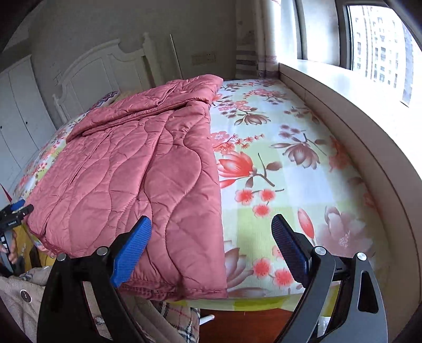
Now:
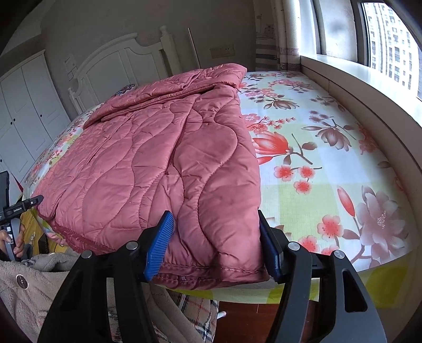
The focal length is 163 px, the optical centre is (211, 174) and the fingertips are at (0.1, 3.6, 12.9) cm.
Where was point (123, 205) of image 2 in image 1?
[103, 228]
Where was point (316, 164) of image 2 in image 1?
[278, 186]
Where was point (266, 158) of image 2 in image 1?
[229, 181]
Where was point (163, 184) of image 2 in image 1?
[134, 209]
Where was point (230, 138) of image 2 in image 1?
[194, 165]
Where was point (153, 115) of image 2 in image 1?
[129, 134]
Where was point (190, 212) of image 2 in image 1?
[159, 239]
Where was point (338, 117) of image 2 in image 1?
[310, 130]
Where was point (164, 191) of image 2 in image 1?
[135, 216]
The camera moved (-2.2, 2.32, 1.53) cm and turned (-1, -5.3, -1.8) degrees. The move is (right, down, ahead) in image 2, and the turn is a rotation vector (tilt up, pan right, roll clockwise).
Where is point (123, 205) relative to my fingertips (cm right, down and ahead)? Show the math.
Match in image 1: (103, 228)
Lens distortion: too large to triangulate
Depth by eye ≈ 13.5 cm
Right of the camera ≈ -8.2 cm
Down from the camera ≈ 2.9 cm
Offset = (right, down, depth) - fingertips = (-8.2, 2.9, 13.5) - (0.1, 3.6, 12.9) = (-8.3, -0.7, 0.6) cm
Between the fingers? no
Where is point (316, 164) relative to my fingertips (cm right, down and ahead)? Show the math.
Match in image 1: (278, 186)
Lens distortion: too large to triangulate
Depth by eye ≈ 14.8 cm
Right of the camera ≈ 11.2 cm
Down from the camera ≈ -1.1 cm
Offset = (right, down, depth) - fingertips = (11.2, -1.1, 14.8) - (0.1, 3.6, 12.9) = (11.1, -4.7, 1.9) cm
Between the fingers? no
